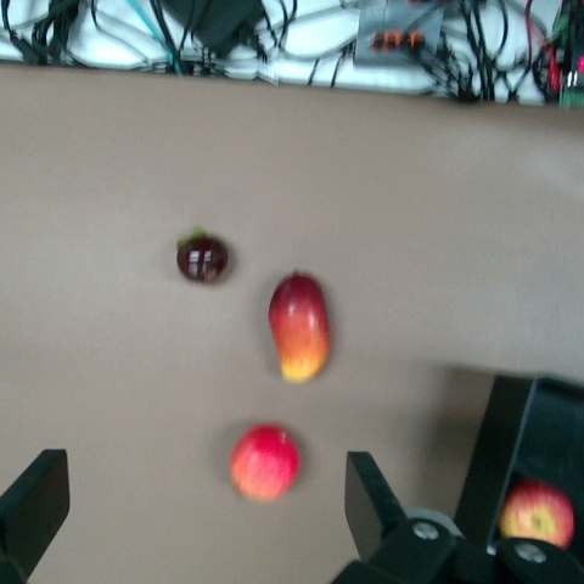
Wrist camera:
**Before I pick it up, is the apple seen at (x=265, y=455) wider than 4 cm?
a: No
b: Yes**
b: Yes

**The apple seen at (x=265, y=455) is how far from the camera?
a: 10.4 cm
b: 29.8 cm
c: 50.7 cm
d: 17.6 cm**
c: 50.7 cm

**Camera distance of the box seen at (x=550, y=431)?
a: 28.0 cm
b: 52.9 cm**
b: 52.9 cm

